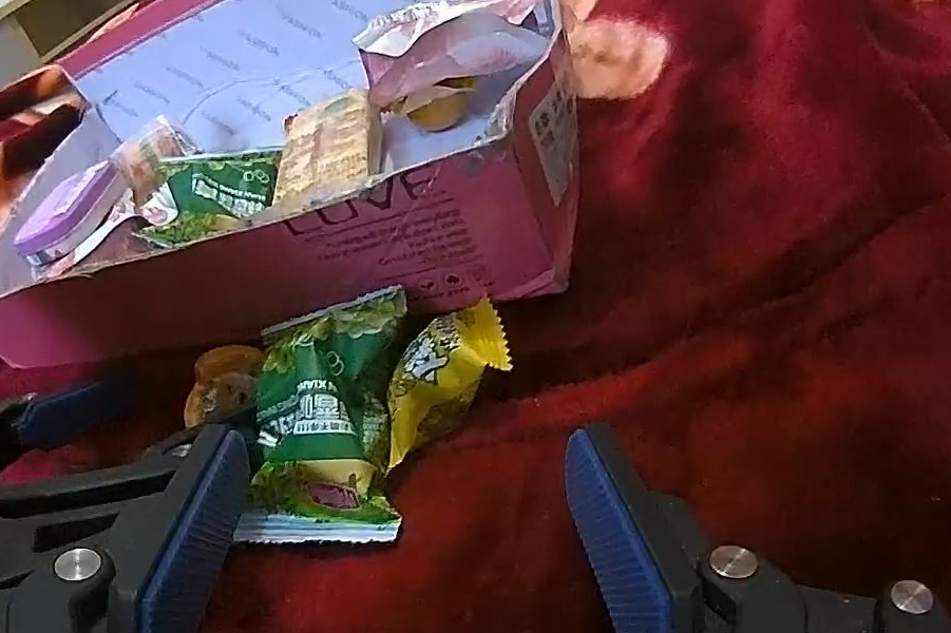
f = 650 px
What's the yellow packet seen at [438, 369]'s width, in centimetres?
2
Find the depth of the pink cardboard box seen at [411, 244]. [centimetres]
17
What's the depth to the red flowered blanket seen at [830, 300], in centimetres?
11
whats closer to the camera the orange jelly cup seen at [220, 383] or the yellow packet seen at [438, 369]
yellow packet
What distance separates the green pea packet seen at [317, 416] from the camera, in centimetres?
16
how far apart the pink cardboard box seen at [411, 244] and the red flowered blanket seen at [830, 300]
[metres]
0.10
